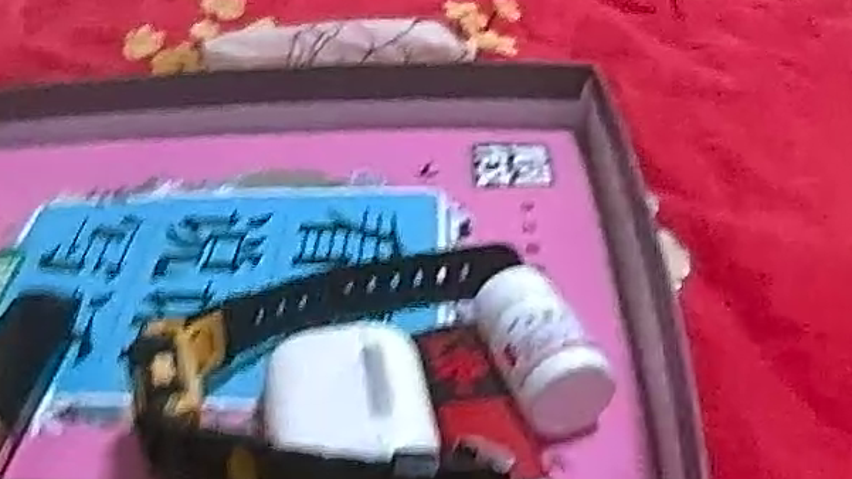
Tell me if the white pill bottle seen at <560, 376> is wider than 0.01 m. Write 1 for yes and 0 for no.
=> 1
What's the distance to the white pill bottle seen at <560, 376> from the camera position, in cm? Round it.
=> That's 22 cm.
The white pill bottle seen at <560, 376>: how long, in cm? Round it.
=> Roughly 5 cm.
